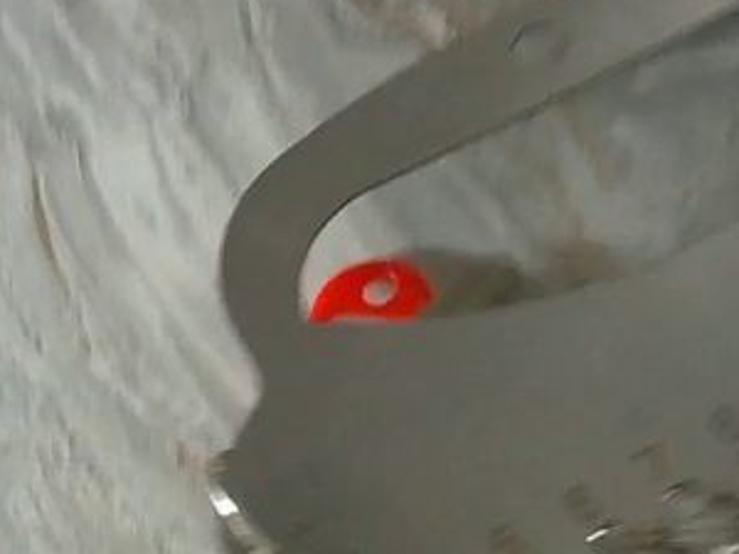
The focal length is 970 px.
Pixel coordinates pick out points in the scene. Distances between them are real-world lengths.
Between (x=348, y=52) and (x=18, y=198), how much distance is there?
75 millimetres

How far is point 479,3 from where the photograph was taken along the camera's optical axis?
0.176m

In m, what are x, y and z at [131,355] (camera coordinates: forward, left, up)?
(0.184, 0.046, -0.015)

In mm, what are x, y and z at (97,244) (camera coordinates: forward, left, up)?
(190, 54, 6)

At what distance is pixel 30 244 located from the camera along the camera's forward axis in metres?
0.195

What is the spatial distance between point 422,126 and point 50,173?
78 millimetres

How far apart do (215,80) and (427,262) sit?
5.7 cm

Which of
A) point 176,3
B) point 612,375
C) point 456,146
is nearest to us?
point 612,375

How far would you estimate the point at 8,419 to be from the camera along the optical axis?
7.46 inches

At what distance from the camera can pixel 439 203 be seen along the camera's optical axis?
0.563 ft

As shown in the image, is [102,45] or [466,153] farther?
[102,45]

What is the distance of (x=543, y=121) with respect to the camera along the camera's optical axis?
0.169 meters

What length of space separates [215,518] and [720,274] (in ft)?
0.315

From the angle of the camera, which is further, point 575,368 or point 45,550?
point 45,550

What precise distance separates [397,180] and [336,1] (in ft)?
0.123

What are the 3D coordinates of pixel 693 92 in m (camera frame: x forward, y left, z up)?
(0.163, -0.052, 0.030)

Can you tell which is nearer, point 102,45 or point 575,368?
point 575,368

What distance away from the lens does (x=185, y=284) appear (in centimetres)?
18.3

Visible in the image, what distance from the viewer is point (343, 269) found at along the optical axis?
0.558ft

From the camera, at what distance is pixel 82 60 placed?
199 millimetres

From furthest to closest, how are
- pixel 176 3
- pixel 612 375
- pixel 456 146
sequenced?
pixel 176 3, pixel 456 146, pixel 612 375

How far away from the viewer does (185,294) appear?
0.183m

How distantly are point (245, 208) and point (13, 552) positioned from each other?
0.083 m
